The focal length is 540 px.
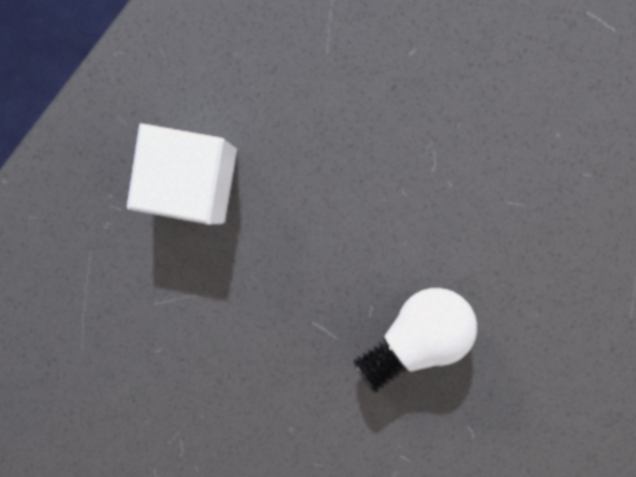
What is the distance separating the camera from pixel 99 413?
243 millimetres

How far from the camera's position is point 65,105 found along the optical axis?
0.24 m

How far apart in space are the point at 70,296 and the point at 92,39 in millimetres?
655

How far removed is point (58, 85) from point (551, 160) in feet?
2.46

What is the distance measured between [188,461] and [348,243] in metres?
0.12

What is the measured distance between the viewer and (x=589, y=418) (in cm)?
23.8

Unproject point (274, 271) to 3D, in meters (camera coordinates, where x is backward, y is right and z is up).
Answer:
(-0.239, -0.020, -0.015)

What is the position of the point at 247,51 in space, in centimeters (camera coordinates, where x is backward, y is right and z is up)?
(-23.5, -3.0, 8.0)

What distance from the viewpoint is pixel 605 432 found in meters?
0.24

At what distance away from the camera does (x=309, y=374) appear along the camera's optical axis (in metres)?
0.24

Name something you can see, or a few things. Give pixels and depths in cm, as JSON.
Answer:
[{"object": "cube", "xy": [182, 175], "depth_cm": 20.5}, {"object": "bulb", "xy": [421, 338], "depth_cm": 21.0}]

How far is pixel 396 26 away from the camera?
23.3cm

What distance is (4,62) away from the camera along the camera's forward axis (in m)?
0.66

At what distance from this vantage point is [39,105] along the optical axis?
0.78m
